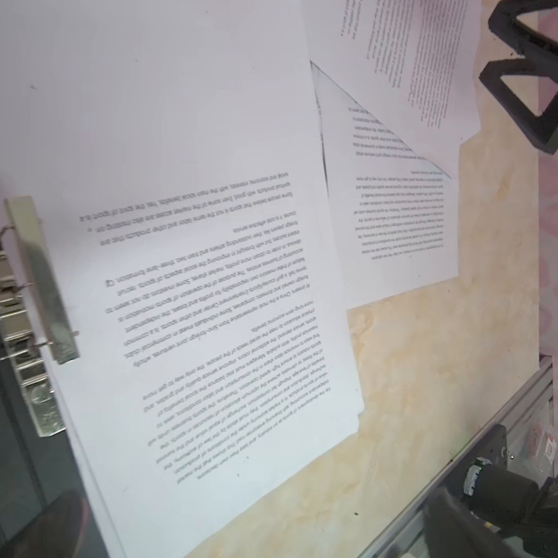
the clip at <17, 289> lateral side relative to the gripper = left
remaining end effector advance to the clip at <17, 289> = 0.085 metres
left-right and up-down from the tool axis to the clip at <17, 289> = left 0.104 metres, up 0.024 metres
